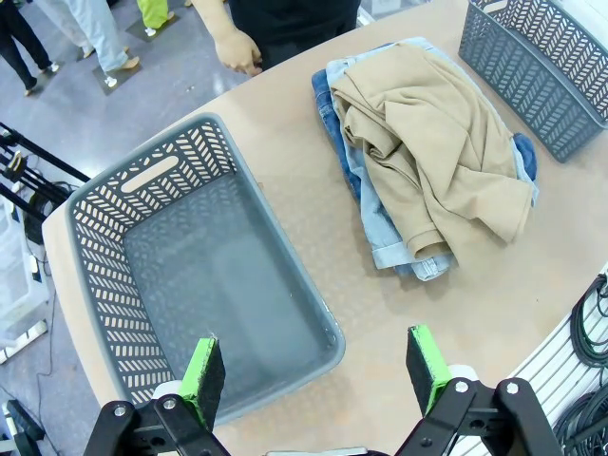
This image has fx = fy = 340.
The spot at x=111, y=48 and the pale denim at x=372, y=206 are 76.9 in apart.
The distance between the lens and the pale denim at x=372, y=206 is 15.3 in.
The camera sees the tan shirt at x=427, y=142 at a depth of 13.2 in.
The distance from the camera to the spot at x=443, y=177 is 13.0 in.
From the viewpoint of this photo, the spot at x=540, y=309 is 15.1 in away.
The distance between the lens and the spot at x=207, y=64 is 68.4 in.
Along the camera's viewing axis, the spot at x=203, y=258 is 17.5 in out.
